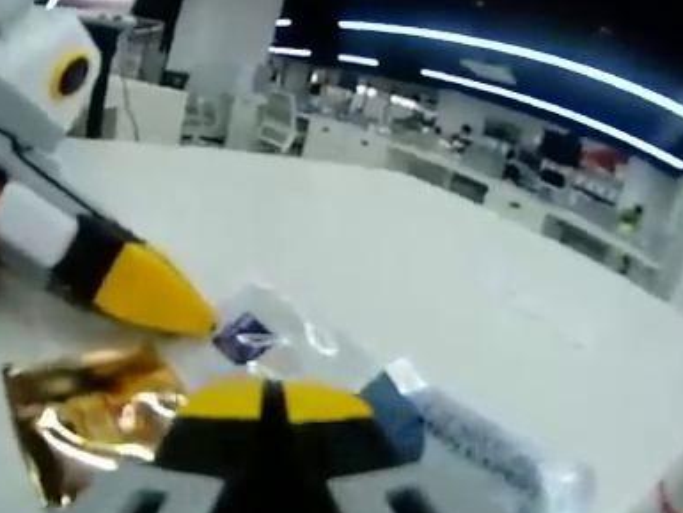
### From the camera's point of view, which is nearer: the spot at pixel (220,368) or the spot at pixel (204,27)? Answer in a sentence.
For the spot at pixel (220,368) versus the spot at pixel (204,27), closer to the camera is the spot at pixel (220,368).

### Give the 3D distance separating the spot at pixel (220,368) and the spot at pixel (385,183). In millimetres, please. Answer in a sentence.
The spot at pixel (385,183) lies at a distance from the spot at pixel (220,368) of about 644 mm.

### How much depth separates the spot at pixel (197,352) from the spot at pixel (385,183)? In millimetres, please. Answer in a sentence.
Relative to the camera, the spot at pixel (385,183) is deeper than the spot at pixel (197,352) by 596 mm.

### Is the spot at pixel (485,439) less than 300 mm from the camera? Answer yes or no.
Yes.

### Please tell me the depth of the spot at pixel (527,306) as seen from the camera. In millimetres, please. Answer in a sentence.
In camera coordinates, the spot at pixel (527,306) has a depth of 326 mm.

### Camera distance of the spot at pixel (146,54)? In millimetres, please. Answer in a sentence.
Measured from the camera, the spot at pixel (146,54) is 4066 mm away.

